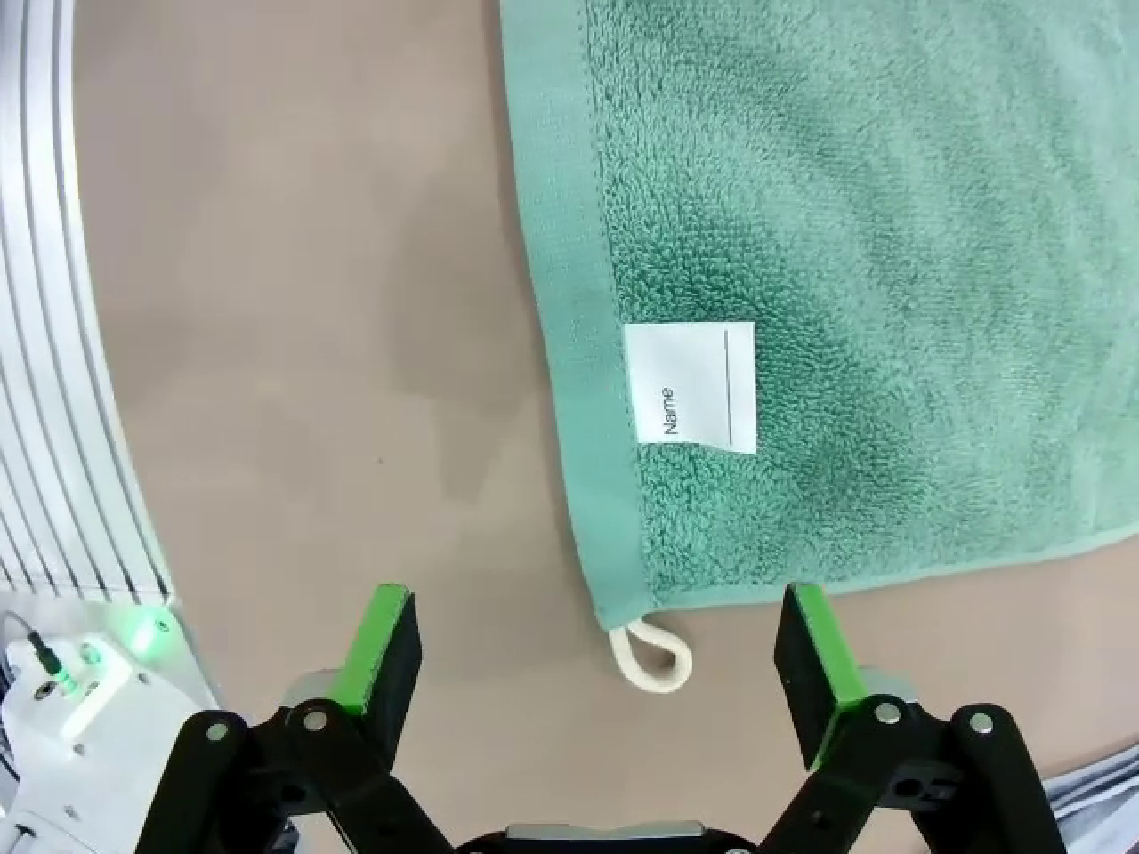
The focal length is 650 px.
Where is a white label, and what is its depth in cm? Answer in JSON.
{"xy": [689, 369], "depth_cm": 15.4}
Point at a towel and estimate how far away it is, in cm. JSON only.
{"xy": [880, 194], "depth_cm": 13.8}
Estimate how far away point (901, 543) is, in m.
0.173
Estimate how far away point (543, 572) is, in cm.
17.8
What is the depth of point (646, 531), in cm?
17.1
